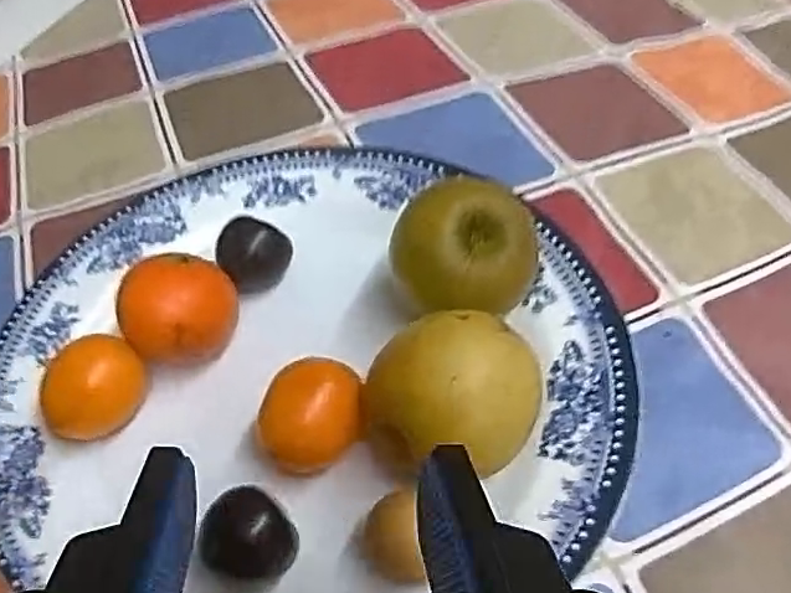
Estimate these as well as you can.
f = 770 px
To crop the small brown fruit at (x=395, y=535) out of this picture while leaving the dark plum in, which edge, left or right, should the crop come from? right
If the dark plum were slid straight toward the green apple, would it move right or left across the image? right
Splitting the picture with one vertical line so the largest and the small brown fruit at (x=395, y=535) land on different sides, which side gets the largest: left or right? left
